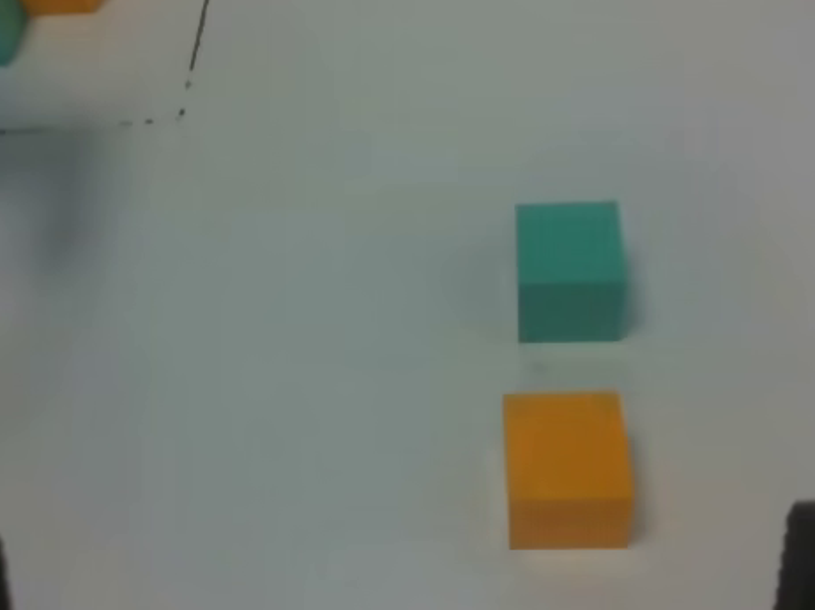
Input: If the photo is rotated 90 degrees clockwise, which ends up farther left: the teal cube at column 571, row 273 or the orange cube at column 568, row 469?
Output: the orange cube
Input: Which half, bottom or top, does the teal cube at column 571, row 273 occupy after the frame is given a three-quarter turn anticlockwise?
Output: bottom
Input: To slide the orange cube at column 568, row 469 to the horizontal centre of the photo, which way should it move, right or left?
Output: left
